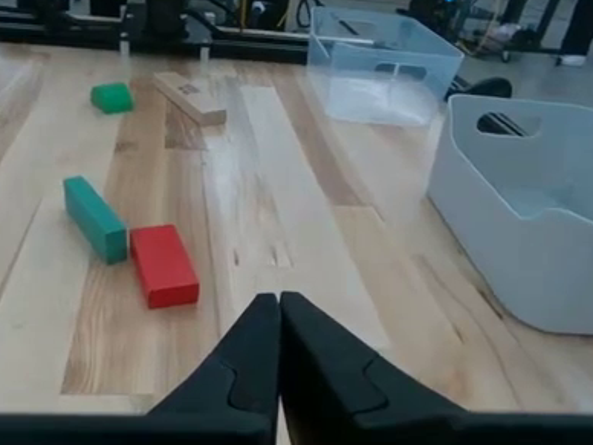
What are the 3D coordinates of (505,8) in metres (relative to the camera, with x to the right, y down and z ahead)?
(2.115, -2.199, 5.364)

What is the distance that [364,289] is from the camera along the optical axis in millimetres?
326

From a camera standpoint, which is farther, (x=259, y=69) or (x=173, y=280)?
(x=259, y=69)

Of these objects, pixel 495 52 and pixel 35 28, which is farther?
pixel 495 52

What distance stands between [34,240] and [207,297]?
0.122m

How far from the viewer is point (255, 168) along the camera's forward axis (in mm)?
436

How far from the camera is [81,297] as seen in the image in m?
0.269

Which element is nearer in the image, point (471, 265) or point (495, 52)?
point (471, 265)

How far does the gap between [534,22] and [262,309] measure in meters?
6.117

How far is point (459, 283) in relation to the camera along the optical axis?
0.351 m

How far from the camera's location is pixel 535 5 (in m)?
5.302

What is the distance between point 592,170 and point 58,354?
43.4 centimetres

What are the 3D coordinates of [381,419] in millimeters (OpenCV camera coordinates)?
(10, 23, 57)

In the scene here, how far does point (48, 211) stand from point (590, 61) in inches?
243.62

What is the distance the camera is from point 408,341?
29.4 centimetres

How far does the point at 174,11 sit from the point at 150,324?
51.7cm

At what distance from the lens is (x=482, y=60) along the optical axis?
16.067ft

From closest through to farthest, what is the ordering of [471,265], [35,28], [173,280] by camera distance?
[173,280], [471,265], [35,28]

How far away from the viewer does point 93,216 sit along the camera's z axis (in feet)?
0.978

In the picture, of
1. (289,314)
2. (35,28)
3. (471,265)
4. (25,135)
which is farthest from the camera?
(35,28)

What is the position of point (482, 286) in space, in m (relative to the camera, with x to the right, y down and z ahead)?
(0.124, 0.044, 0.352)

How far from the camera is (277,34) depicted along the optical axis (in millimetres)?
770

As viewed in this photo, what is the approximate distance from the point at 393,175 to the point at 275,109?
6.59 inches
